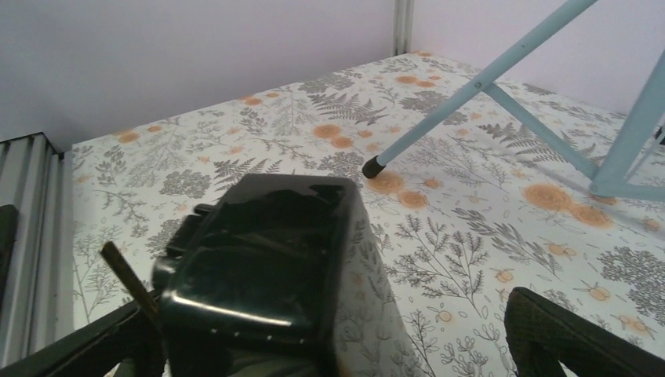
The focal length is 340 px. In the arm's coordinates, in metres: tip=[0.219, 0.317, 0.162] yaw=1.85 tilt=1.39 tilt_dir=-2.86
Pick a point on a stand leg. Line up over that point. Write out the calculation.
Stand leg: pixel (532, 43)
Where the gripper would land: (340, 311)
Gap right in the image: about 0.144 m
Gap up in the image: about 0.216 m
Image right, in the arm's axes = (cos(yaw), sin(yaw)) = (cos(1.85), sin(1.85)) = (-0.276, 0.961)
Image up, in the arm's axes = (-sin(yaw), cos(yaw)) = (-0.961, -0.276)
Move = gap right * image right + gap up * image up = 0.144 * (-0.276, 0.961) + 0.216 * (-0.961, -0.276) = (-0.247, 0.079) m
New position = tip + move = (0.219, 0.317) + (-0.247, 0.079) = (-0.028, 0.396) m
Distance to move = sqrt((-0.247)^2 + 0.079^2) = 0.259 m
Lined up already (within 0.02 m)? 0.259 >= 0.02, so no
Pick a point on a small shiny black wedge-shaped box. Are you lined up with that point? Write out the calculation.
Small shiny black wedge-shaped box: pixel (277, 308)
Where the gripper would land: (340, 311)
Gap right in the image: about -0.009 m
Gap up in the image: about -0.027 m
Image right, in the arm's axes = (cos(yaw), sin(yaw)) = (cos(1.85), sin(1.85)) = (-0.276, 0.961)
Image up, in the arm's axes = (-sin(yaw), cos(yaw)) = (-0.961, -0.276)
Move = gap right * image right + gap up * image up = -0.009 * (-0.276, 0.961) + (-0.027) * (-0.961, -0.276) = (0.028, -0.001) m
New position = tip + move = (0.219, 0.317) + (0.028, -0.001) = (0.247, 0.316) m
Distance to move = sqrt(0.028^2 + (-0.001)^2) = 0.028 m
Lined up (within 0.02 m)? 0.028 >= 0.02, so no
